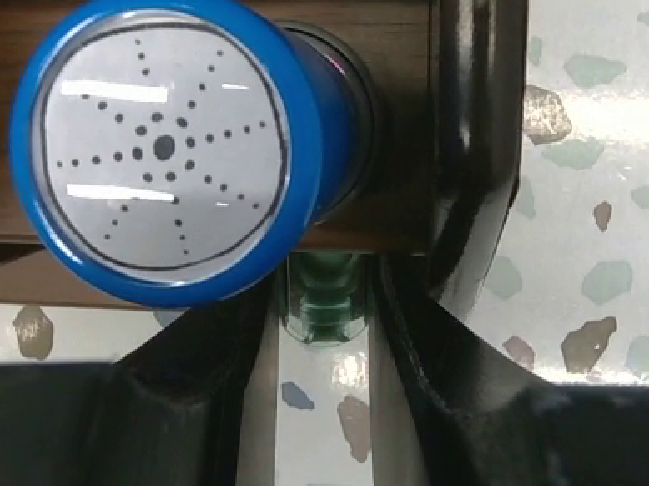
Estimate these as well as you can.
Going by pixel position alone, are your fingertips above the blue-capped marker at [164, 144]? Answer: No.
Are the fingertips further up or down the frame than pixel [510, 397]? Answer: Up.
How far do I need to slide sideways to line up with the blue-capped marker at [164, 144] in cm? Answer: 1.2 centimetres left.
